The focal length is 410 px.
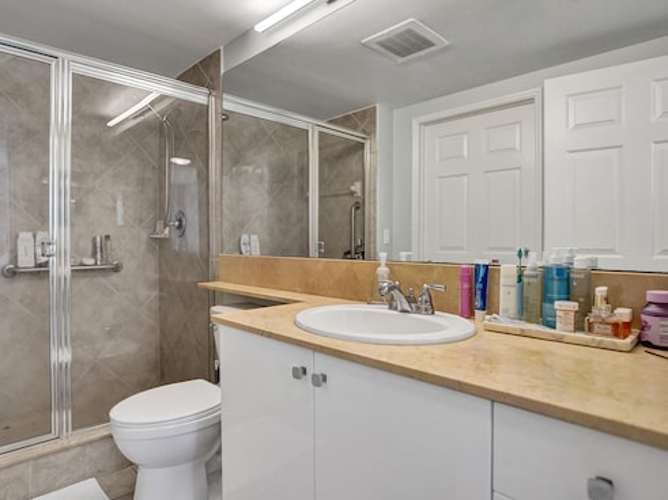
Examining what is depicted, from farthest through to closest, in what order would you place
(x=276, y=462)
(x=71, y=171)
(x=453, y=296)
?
(x=71, y=171) > (x=453, y=296) > (x=276, y=462)

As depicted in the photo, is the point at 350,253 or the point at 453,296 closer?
the point at 453,296

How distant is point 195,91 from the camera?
232 centimetres

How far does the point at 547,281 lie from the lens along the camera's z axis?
1.10 metres

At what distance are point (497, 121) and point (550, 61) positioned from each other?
0.66 feet

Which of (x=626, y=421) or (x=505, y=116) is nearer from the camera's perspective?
(x=626, y=421)

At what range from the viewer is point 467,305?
1.29m

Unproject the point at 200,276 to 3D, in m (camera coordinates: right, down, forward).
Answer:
(-0.78, 0.15, 2.32)

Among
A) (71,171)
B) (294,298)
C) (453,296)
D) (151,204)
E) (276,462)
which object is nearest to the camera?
(276,462)

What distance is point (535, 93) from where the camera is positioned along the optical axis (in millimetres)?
1199

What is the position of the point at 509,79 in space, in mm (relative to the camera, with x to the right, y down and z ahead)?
(524, -516, 1248)

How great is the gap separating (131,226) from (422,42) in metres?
1.94

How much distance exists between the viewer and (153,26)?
2.03 meters

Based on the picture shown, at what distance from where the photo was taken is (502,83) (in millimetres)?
1259

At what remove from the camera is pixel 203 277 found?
2.31m

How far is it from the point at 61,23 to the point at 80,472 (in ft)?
7.24

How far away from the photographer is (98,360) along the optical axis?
2.27m

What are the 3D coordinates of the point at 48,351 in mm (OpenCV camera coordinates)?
(-1471, 520, 2006)

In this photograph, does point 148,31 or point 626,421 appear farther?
point 148,31

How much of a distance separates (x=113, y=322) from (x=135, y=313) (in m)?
0.14

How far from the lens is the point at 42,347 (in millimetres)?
2023

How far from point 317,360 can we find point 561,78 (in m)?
1.01

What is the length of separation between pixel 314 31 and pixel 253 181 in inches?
31.7
